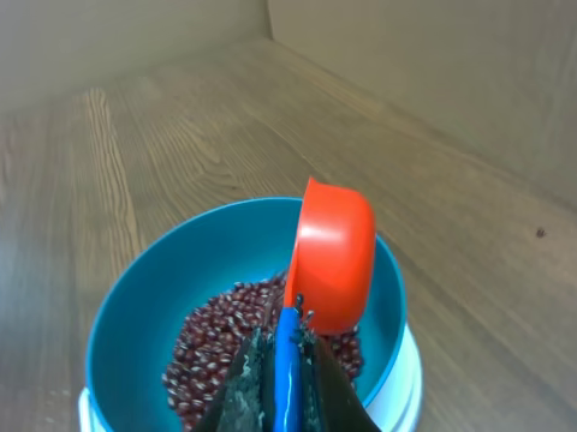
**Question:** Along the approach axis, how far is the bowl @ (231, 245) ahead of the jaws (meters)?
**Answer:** 0.175

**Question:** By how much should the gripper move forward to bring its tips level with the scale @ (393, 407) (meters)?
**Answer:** 0.080

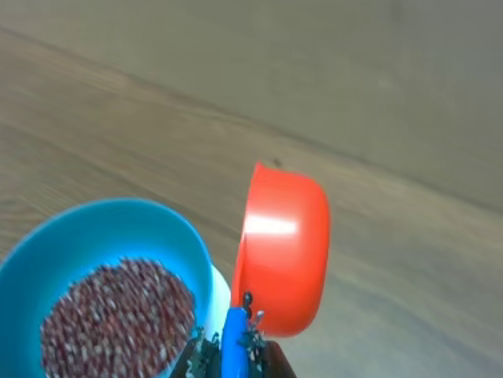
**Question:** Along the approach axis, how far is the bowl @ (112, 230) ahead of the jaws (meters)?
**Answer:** 0.262

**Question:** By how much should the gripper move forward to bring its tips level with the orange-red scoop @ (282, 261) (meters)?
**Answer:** 0.049

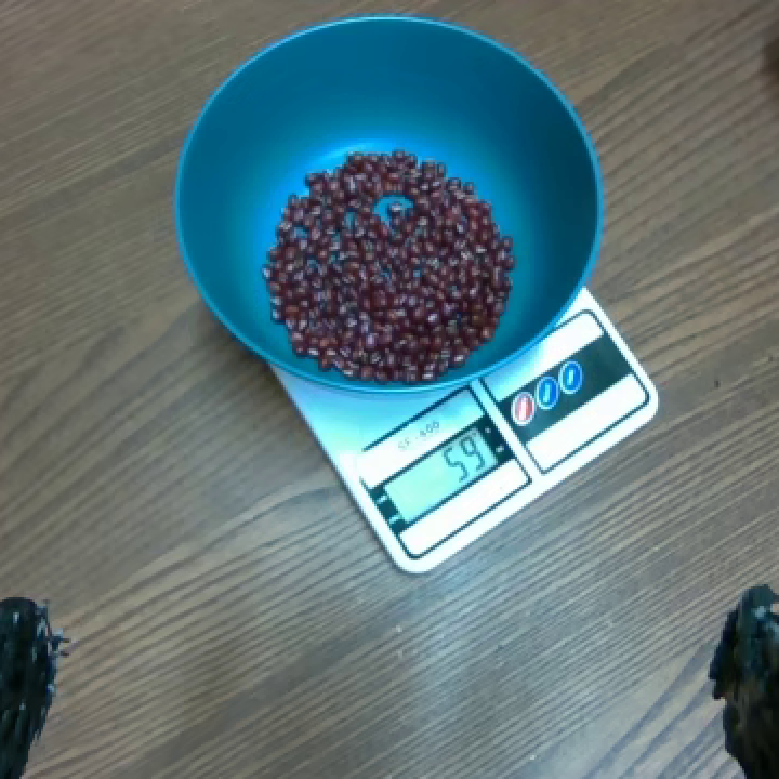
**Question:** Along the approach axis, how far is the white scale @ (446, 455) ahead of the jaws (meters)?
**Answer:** 0.213

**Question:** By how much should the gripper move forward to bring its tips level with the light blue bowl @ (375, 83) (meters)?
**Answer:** 0.283

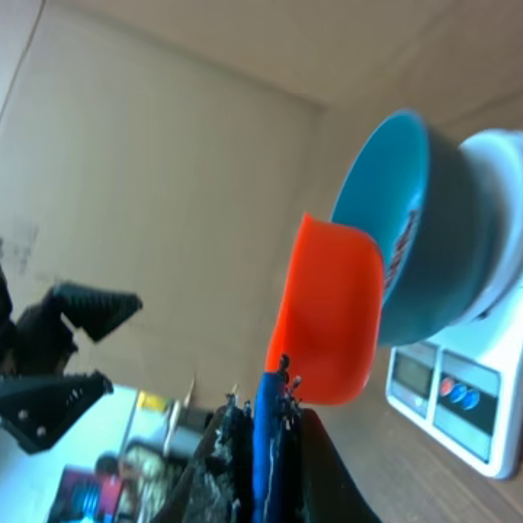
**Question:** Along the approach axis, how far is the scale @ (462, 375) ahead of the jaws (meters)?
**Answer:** 0.180

